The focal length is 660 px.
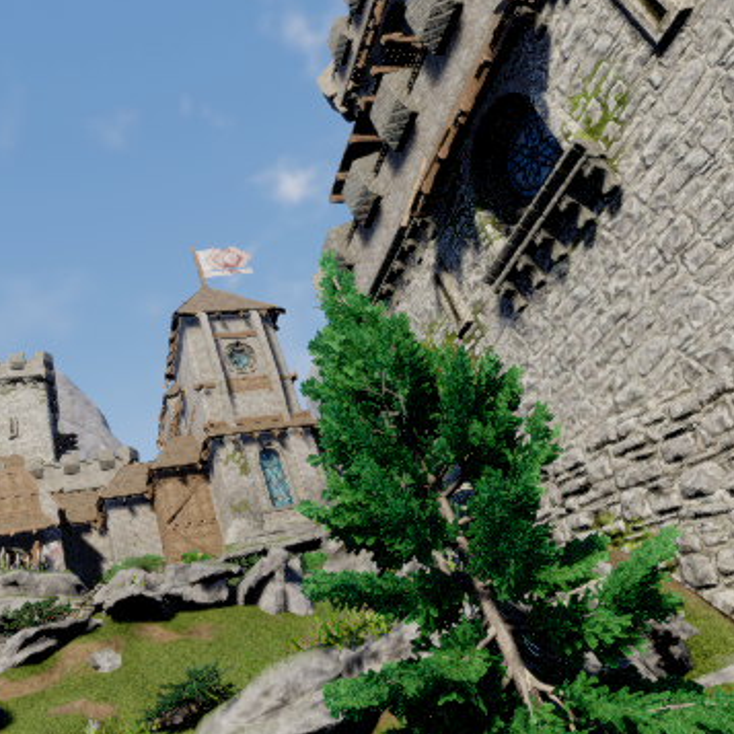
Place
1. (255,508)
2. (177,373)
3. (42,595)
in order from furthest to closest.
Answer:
(177,373) > (255,508) > (42,595)

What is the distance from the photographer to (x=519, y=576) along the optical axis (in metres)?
5.97

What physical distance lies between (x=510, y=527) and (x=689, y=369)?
31.0 ft

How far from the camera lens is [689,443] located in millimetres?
13337

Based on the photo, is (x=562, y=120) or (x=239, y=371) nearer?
(x=562, y=120)

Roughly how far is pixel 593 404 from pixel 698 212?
14.7ft

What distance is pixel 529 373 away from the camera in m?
17.9

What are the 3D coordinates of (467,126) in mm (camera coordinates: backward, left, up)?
(-19435, -2540, 6319)

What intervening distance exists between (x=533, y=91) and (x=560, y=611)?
46.0 feet

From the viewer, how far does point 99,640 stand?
20.2m

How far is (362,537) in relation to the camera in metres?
7.16

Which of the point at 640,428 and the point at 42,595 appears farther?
the point at 42,595

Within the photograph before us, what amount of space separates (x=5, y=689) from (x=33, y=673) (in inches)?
39.9

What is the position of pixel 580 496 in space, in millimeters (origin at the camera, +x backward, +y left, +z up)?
(-15534, -4767, -3069)

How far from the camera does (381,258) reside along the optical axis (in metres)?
23.6

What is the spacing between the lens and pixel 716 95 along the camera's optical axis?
13.3 metres

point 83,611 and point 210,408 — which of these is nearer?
point 83,611

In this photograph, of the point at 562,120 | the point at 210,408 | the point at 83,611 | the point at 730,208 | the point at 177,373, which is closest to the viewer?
the point at 730,208

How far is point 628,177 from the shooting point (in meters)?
15.0

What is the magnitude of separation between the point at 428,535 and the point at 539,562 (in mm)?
1054

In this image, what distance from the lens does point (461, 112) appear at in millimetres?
17539

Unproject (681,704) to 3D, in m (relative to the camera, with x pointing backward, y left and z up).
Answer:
(-5.67, -2.64, -2.90)

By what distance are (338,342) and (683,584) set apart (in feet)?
27.1
